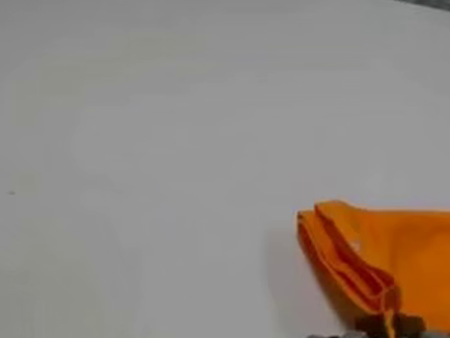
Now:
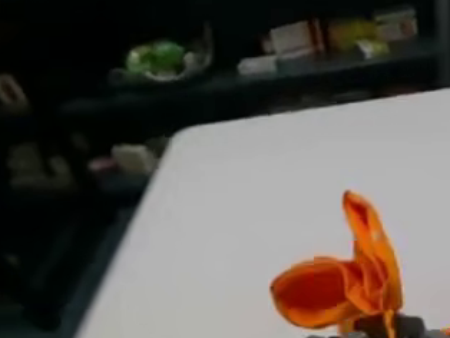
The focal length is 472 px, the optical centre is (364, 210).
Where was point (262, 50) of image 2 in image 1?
out of view
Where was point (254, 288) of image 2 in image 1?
out of view
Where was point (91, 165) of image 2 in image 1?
out of view
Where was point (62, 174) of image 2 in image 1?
out of view
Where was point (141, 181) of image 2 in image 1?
out of view
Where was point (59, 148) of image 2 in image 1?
out of view
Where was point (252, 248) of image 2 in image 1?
out of view
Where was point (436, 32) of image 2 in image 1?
out of view
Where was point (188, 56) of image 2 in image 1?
out of view
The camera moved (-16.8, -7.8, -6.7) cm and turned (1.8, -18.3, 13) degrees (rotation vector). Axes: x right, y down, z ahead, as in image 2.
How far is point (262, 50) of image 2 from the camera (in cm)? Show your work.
Match in image 1: out of view, so can't triangulate
Depth ≈ 177.2 cm
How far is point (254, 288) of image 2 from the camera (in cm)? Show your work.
Match in image 1: out of view, so can't triangulate
Depth ≈ 42.3 cm
